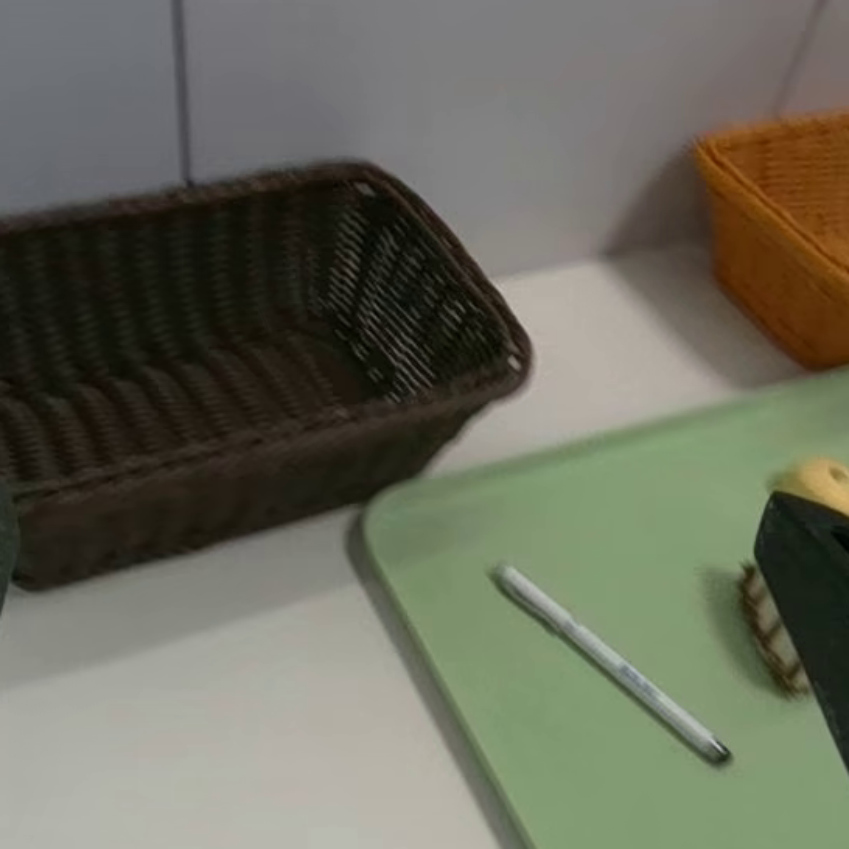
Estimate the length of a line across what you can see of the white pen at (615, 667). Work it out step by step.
Physical size: about 13.7 cm
Opposite edges: (497, 569), (727, 761)
Size in pixels = sqrt((727 - 497)^2 + (761 - 569)^2) = 300 px
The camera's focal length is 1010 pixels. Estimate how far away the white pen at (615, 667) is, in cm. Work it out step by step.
Distance from the camera = focal length * physical size / size in pixels = 1010 * 13.7 / 300 = 46.1 cm
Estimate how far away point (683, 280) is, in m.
0.69
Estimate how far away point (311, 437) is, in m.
0.43
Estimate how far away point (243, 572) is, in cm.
50.9
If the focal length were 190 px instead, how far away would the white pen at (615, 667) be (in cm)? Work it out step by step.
Distance from the camera = focal length * physical size / size in pixels = 190 * 13.7 / 300 = 8.7 cm
